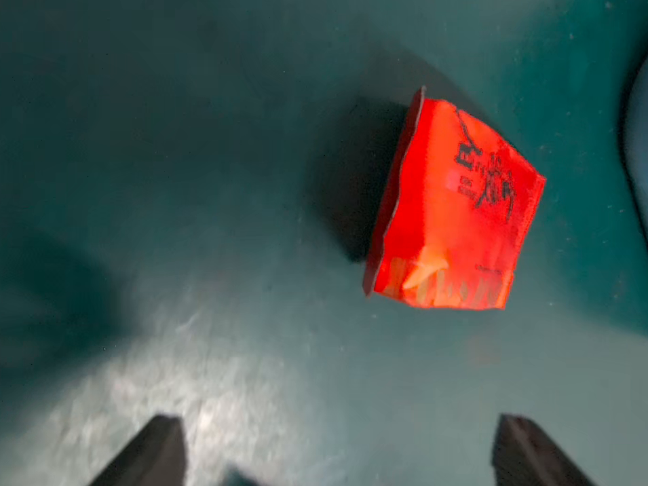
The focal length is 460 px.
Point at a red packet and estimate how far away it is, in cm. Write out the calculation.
Position in the image: (459, 203)
Opposite edges: (427, 307), (484, 123)
Size in pixels = √((484 - 427)² + (307 - 123)²) = 193 px
True size ≈ 5.5 cm
Depth = focal length × true size / size in pixels = 460 × 5.5 / 193 = 13.1 cm
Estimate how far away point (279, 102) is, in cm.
12.3
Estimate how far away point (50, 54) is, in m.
0.094
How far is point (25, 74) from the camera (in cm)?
9.2
